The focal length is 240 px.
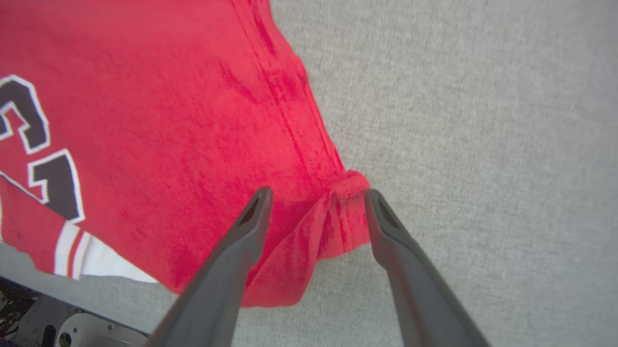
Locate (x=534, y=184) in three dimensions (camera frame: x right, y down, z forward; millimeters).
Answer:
(139, 7, 140)

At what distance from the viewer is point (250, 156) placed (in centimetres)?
13.9

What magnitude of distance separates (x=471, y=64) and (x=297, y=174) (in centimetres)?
12.7

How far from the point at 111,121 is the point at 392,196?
171mm

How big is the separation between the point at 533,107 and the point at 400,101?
8.4cm

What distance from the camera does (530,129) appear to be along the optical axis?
141 mm

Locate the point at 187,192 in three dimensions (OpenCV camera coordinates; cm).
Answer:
(-7.0, 1.1, 13.8)

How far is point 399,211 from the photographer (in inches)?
5.56

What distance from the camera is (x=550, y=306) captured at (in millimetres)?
139

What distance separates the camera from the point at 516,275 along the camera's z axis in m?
0.139

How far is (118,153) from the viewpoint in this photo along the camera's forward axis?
0.135 meters

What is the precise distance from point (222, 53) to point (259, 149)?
0.195 feet

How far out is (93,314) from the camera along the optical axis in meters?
0.154

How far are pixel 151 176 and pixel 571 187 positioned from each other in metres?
0.254

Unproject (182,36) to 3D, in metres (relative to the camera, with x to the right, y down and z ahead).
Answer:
(-0.073, -0.080, 0.136)

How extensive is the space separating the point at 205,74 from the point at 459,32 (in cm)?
15.7

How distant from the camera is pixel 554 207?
13.9 centimetres

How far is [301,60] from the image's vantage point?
144 mm
